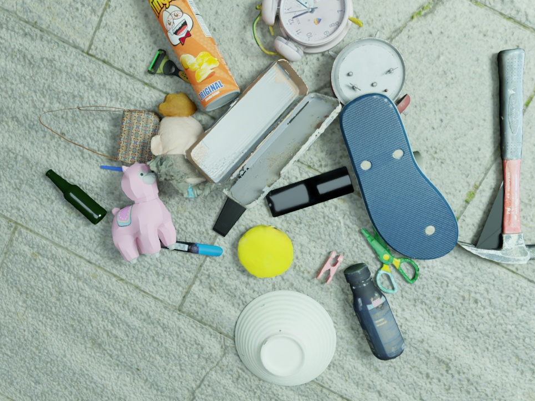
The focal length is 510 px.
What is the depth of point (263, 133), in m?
0.714
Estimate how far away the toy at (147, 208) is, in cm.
84.4
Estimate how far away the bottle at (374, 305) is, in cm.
83.8
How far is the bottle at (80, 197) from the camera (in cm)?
88.9
